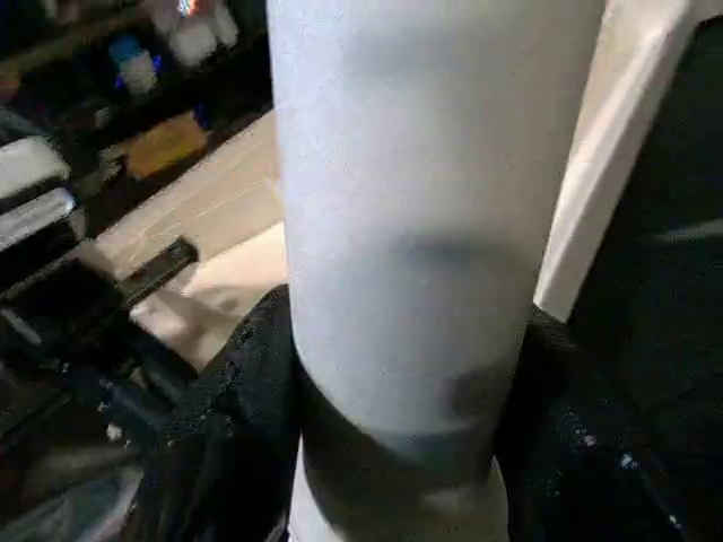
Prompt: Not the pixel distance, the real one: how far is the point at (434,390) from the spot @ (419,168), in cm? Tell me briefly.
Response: 3.3 cm

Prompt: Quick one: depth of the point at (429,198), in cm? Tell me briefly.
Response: It's roughly 5.2 cm from the lens.

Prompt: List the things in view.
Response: white cylinder, dark gripper fingers, pale surface, blurry background clutter

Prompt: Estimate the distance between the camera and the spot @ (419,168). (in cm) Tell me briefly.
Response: About 5.1 cm.

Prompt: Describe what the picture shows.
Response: A large white cylinder stands between dark gripper fingers, with a pale surface and a blurry, cluttered dark area behind it.

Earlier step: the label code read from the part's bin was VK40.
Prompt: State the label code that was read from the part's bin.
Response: The label code read from the bin was VK40.

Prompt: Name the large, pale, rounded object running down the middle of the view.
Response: a white cylinder

